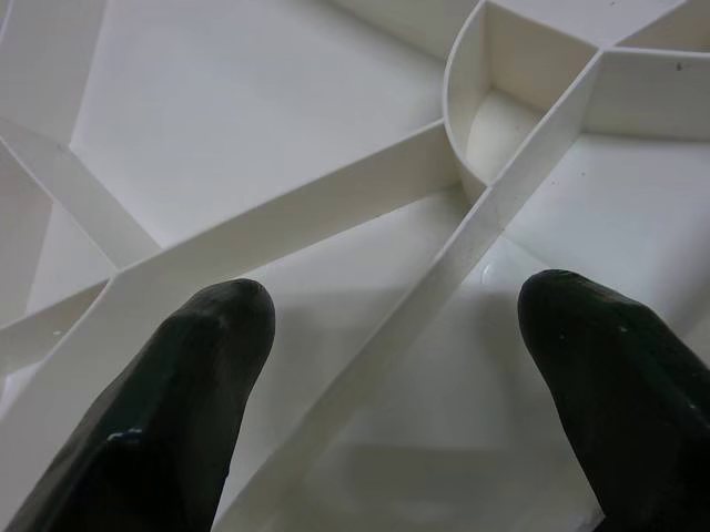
**depth of point (537, 255)
[inches] Roughly is fine.**
5 inches

**Is the separation between point (183, 222) and the camera under 20 inches?**
Yes

**What depth does the camera see point (417, 408) at (inches)? Roughly is fine.**
5 inches

